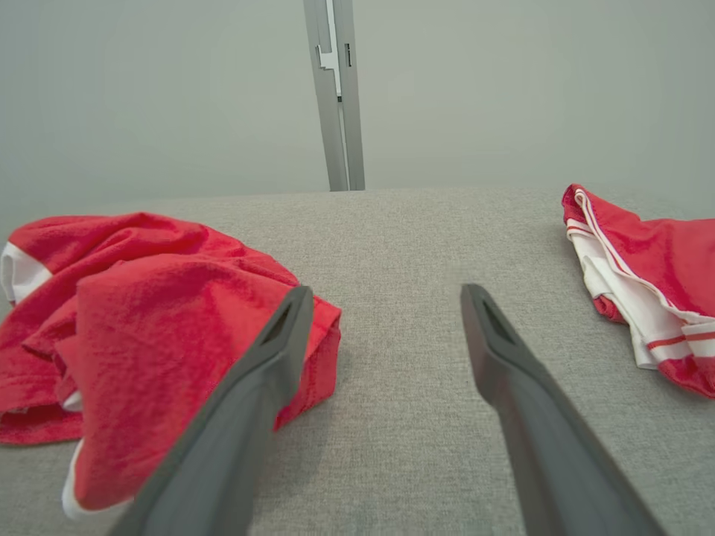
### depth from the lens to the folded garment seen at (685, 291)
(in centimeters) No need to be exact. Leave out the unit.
22

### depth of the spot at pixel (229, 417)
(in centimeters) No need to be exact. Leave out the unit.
7

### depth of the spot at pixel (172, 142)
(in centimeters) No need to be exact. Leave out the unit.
74

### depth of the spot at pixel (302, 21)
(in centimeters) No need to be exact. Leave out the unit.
60

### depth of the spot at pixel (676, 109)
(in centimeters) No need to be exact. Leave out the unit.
62

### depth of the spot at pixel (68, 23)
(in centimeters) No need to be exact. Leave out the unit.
63

